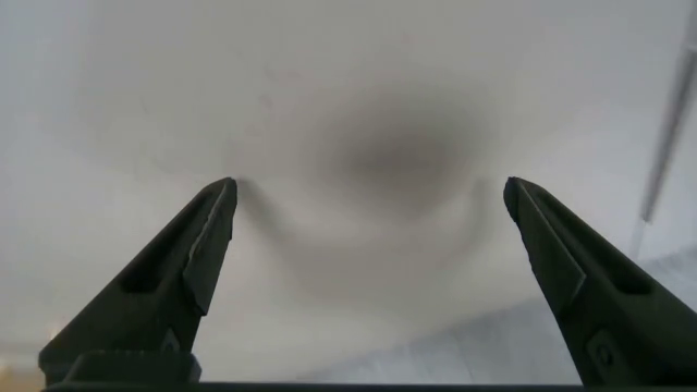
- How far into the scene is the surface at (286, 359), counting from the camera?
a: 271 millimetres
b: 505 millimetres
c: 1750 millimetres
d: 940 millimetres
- a: 271 millimetres
